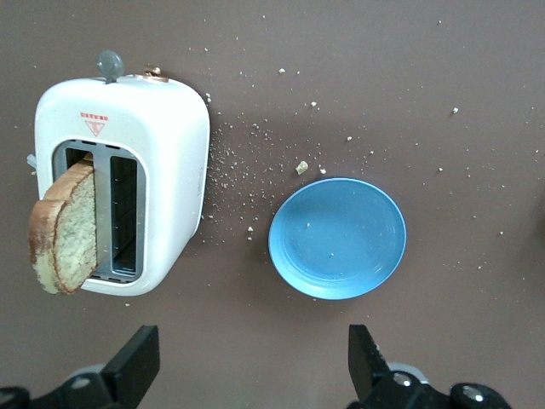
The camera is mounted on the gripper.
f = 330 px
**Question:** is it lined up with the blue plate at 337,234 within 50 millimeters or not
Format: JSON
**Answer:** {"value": false}

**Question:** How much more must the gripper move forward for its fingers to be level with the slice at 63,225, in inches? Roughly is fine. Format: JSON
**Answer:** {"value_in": 4}

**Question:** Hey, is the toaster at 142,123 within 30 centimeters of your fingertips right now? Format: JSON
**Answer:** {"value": true}

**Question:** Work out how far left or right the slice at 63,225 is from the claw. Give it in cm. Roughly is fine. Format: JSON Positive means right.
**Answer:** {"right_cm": -16}

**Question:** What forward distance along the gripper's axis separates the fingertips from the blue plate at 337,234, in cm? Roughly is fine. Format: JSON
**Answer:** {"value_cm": 33}

